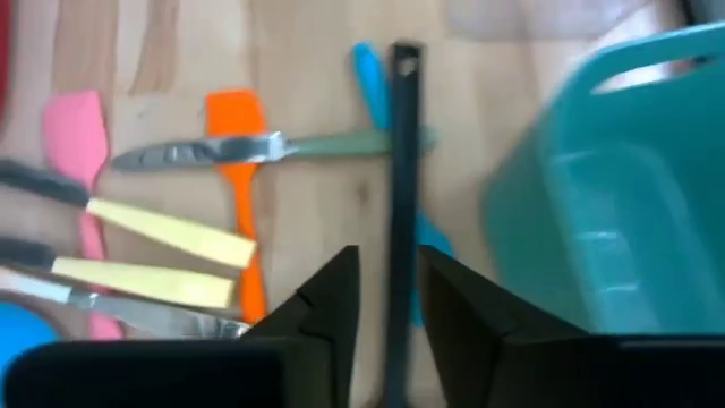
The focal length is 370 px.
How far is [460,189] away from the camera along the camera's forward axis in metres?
0.263

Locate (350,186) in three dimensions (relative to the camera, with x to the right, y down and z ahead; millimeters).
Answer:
(-7, -11, 259)

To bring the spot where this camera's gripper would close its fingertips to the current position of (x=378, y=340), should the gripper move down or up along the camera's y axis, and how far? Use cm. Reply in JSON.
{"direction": "down", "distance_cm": 7.1}

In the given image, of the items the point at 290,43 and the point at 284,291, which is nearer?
the point at 284,291

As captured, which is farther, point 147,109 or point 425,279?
point 147,109

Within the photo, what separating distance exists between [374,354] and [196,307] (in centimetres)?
11.9

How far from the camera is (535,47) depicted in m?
0.291

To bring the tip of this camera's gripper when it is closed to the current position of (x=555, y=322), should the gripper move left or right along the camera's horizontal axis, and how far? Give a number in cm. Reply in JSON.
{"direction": "right", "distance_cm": 2.3}

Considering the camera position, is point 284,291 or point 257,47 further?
point 257,47

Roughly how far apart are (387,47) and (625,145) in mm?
188

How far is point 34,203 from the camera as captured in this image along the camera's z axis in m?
0.243

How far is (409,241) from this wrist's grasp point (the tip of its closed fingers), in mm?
141

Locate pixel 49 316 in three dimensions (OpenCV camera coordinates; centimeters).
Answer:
(-19.6, 7.2, 23.0)

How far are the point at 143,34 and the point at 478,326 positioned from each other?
1.025 ft

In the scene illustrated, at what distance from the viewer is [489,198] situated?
0.256 meters

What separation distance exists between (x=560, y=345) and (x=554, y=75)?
296 mm

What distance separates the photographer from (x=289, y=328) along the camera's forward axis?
0.061 m

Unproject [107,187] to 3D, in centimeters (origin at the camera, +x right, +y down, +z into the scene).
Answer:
(-17.2, -1.0, 24.8)

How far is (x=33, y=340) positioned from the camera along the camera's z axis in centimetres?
22.6

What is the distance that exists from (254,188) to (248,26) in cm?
12.7

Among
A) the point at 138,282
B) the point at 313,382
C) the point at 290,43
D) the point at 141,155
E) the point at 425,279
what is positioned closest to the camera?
the point at 313,382

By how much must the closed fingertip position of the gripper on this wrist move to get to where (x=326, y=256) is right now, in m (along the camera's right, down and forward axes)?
(-0.033, 0.018, 0.139)

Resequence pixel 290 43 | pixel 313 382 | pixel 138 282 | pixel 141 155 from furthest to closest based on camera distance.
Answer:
pixel 290 43, pixel 141 155, pixel 138 282, pixel 313 382

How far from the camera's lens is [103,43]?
269 mm

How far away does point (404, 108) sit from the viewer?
264 millimetres

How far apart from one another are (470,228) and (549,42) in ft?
0.551

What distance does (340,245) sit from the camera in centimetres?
25.0
